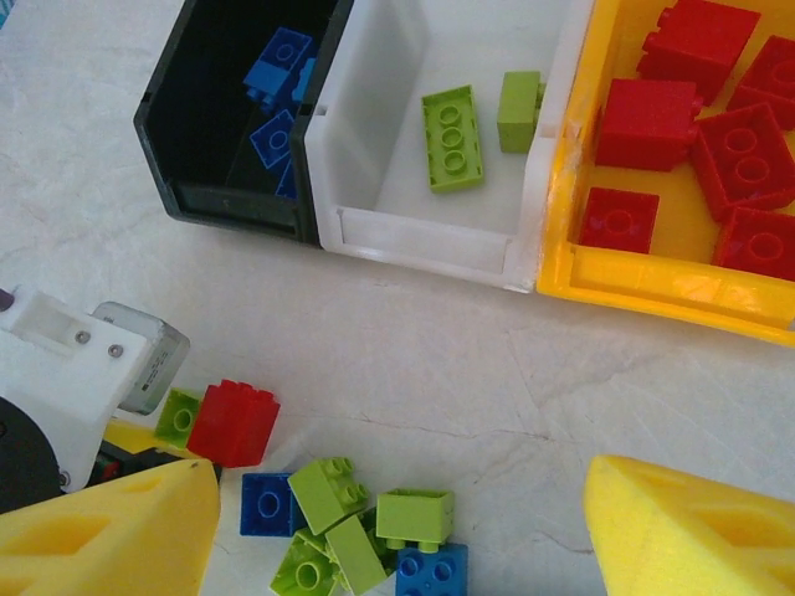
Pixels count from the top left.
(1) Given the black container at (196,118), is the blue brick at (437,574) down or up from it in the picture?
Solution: down
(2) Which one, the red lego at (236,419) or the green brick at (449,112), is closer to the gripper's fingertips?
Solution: the red lego
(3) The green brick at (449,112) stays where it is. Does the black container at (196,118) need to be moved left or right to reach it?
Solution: right
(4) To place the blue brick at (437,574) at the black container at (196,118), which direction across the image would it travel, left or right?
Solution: left
